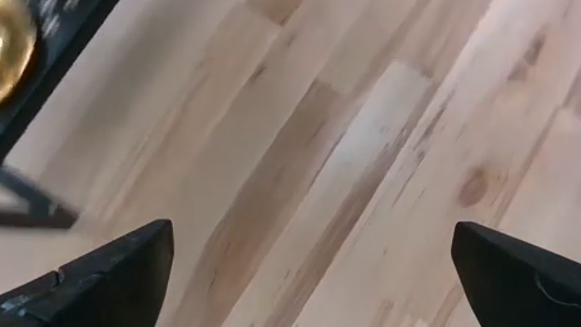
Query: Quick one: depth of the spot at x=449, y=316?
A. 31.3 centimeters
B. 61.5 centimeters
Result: A
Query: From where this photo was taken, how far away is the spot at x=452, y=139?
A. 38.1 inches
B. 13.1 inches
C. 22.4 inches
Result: B
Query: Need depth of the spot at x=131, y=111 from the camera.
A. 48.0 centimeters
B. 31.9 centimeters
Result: B
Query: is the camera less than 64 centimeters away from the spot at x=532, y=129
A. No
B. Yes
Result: B
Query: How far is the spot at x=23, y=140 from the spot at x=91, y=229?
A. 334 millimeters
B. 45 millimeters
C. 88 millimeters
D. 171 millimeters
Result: C
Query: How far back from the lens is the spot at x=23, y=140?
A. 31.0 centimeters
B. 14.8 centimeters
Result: A
